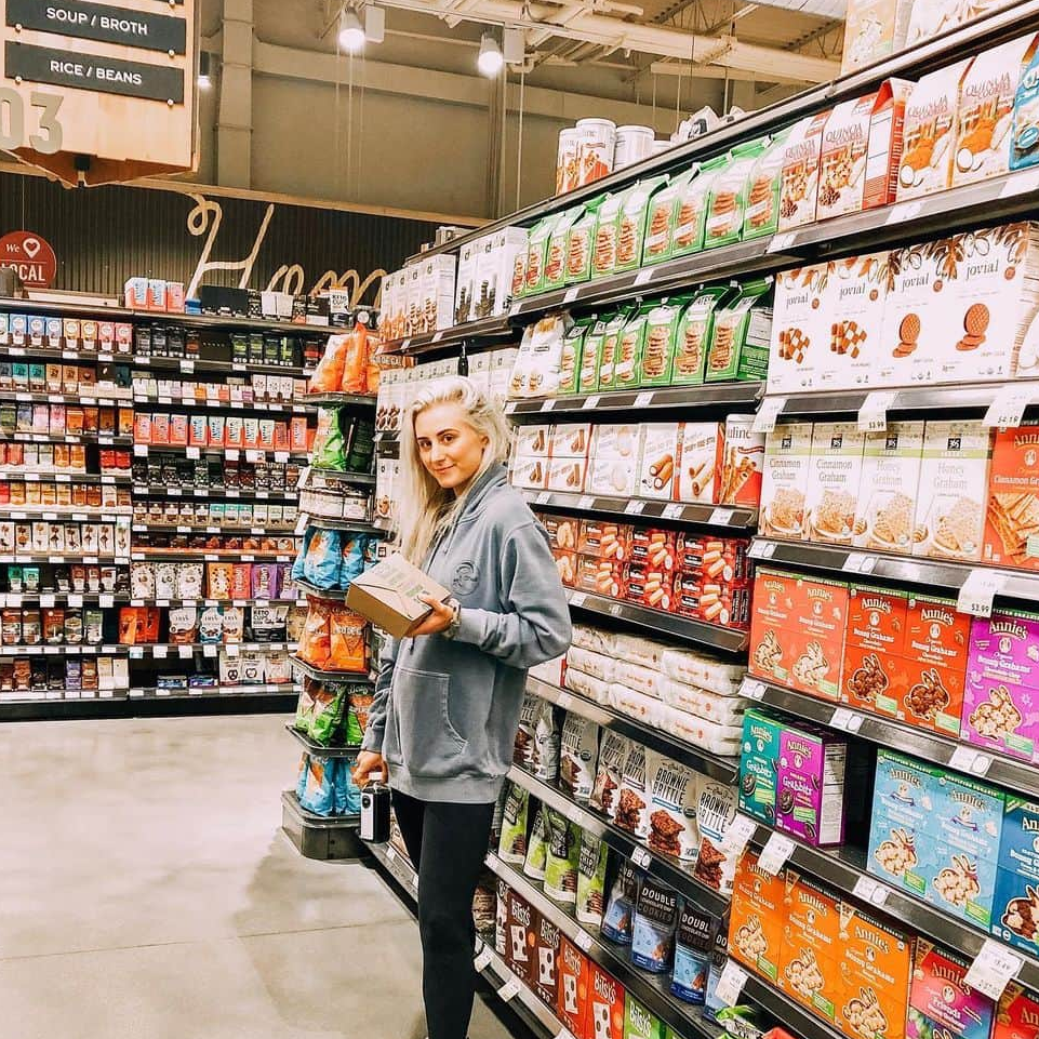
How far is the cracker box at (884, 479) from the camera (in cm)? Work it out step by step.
Opposite edges: (895, 422), (881, 552)
Actual span ≈ 24.8 cm
Span in the image = √((895 − 881)² + (552 − 422)²) = 131 px
Focal length ≈ 1080 px
Distance = focal length × actual span / span in the image = 1080 × 24.8 / 131 = 204.5 cm
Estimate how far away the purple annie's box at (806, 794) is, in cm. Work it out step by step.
Opposite edges: (813, 732), (807, 844)
Actual span ≈ 22.8 cm
Span in the image = √((813 − 807)² + (844 − 732)²) = 112 px
Distance = focal length × actual span / span in the image = 1080 × 22.8 / 112 = 219.9 cm
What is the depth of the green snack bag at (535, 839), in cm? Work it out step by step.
Opposite edges: (542, 806), (532, 880)
Actual span ≈ 23.7 cm
Span in the image = √((542 − 532)² + (880 − 806)²) = 75 px
Distance = focal length × actual span / span in the image = 1080 × 23.7 / 75 = 341.3 cm
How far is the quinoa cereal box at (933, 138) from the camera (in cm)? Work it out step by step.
Opposite edges: (940, 70), (919, 197)
Actual span ≈ 23.7 cm
Span in the image = √((940 − 919)² + (197 − 70)²) = 129 px
Distance = focal length × actual span / span in the image = 1080 × 23.7 / 129 = 198.4 cm
